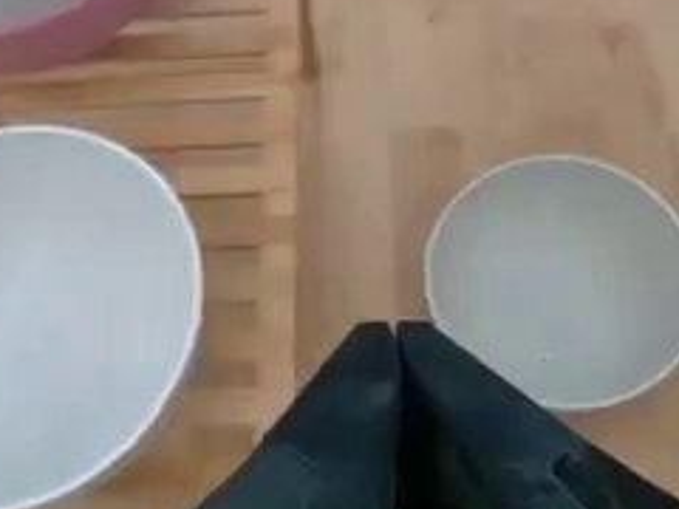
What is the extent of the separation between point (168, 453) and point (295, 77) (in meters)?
0.19

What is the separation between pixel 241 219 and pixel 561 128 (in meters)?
0.29

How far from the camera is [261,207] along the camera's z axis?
16.61 inches

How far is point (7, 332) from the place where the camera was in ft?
1.23

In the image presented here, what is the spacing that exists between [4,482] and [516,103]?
0.43m

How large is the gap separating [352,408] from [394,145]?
0.55 meters

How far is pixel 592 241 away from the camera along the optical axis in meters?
0.55

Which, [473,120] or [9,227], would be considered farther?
[473,120]

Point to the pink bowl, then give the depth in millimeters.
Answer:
(89, 4), 391 millimeters

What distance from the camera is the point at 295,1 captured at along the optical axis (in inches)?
18.52

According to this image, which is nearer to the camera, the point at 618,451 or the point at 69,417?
the point at 69,417

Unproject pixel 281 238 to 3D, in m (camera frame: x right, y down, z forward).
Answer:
(-0.026, -0.007, 0.414)

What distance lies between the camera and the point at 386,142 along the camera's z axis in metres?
0.62

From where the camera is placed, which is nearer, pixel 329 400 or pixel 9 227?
pixel 329 400

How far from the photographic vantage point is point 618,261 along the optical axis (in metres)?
0.54

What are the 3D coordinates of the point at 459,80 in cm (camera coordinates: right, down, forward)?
(8.4, -12.3, 64.3)

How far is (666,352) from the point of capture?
49.8 centimetres

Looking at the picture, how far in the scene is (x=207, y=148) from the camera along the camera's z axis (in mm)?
437
